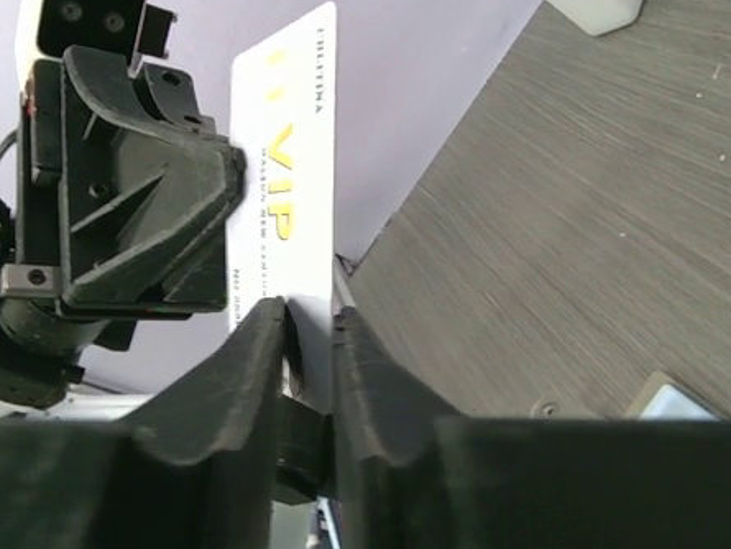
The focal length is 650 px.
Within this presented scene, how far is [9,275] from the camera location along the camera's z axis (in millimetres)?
200

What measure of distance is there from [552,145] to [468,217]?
0.315 ft

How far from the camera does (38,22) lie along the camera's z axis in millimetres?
248

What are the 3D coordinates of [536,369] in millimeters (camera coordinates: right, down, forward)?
(115, 63, 448)

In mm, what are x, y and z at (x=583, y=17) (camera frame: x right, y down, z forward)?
(171, -202, 506)

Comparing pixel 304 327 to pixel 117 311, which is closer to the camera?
pixel 304 327

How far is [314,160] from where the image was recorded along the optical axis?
0.14m

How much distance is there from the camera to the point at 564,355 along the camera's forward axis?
433mm

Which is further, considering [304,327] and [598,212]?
[598,212]

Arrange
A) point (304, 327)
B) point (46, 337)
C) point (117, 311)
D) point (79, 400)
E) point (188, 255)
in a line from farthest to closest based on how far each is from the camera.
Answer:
point (79, 400) → point (46, 337) → point (117, 311) → point (188, 255) → point (304, 327)

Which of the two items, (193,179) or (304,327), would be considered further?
(193,179)

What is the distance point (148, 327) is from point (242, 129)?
0.64 m

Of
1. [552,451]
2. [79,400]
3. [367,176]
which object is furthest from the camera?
[367,176]

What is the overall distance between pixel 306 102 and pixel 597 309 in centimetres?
33.4

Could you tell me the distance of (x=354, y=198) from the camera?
735 mm

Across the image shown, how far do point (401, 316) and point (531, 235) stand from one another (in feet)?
0.51

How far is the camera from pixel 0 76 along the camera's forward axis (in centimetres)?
56.2

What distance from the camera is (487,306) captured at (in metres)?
0.51

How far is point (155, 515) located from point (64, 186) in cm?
20.4

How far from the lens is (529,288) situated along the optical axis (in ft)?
1.58

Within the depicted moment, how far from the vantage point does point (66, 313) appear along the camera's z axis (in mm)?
213

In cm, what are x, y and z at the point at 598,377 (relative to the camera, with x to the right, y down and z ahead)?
(14.1, 6.2, 40.5)

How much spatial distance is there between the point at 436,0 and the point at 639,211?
329 millimetres
